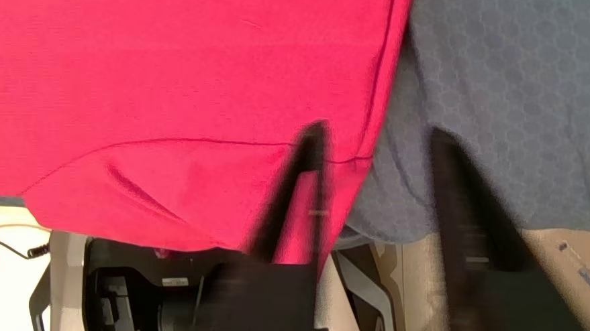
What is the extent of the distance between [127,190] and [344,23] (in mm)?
143

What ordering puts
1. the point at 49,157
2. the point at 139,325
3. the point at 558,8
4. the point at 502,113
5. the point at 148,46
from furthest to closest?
the point at 139,325
the point at 49,157
the point at 148,46
the point at 502,113
the point at 558,8

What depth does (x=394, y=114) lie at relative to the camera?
18.1 centimetres

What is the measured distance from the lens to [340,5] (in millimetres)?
158

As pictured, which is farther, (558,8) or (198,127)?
(198,127)

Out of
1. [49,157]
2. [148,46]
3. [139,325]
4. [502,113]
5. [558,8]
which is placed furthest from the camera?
[139,325]

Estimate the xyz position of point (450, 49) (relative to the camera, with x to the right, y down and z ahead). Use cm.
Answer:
(6.1, -4.5, 15.9)

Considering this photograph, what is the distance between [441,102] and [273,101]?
0.07m

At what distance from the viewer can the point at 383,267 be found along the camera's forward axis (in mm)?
592

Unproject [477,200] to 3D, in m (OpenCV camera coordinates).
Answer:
(0.042, 0.008, 0.095)

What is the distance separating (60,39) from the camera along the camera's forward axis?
20.7 centimetres

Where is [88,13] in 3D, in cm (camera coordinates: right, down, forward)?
(-9.1, -6.8, 19.8)

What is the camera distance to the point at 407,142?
0.19 metres

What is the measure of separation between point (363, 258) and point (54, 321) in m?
0.49

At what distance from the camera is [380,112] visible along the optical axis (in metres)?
0.17

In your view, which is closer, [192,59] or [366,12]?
[366,12]

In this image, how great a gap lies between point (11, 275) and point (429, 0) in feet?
3.86

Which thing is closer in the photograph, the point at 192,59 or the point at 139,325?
the point at 192,59

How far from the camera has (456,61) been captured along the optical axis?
160 millimetres

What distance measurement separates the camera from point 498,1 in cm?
14.8

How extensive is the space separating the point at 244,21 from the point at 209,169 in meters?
0.07

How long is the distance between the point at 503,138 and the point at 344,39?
79 millimetres

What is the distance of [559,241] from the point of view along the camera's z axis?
0.66m
